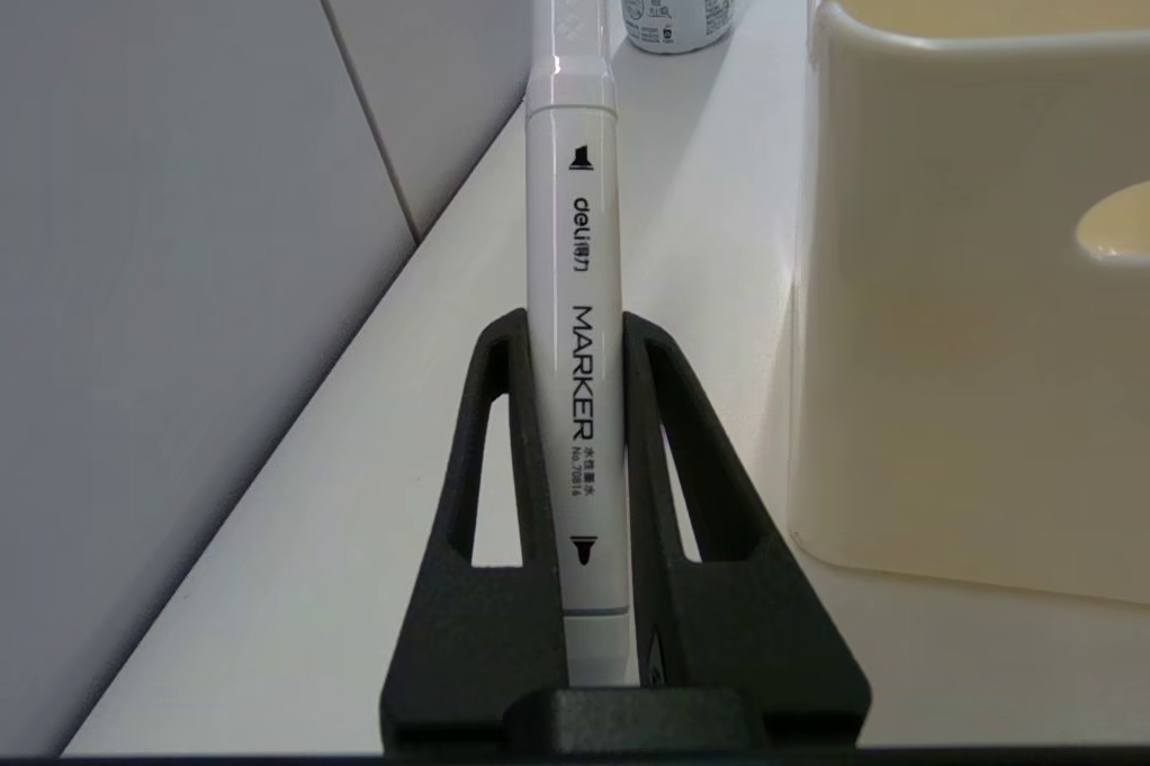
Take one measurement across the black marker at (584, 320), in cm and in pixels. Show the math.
Real span ≈ 1.5 cm
Edge pixels: (527, 323), (623, 319)
Span in pixels = sqrt((623 - 527)^2 + (323 - 319)^2) = 96 px
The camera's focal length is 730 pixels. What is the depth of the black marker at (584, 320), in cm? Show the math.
Depth = focal length * real span / span in pixels = 730 * 1.5 / 96 = 11.4 cm
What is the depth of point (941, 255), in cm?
9.3
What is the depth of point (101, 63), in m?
0.165
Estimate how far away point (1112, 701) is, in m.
0.138
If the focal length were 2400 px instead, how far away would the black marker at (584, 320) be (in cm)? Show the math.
Depth = focal length * real span / span in pixels = 2400 * 1.5 / 96 = 37.5 cm
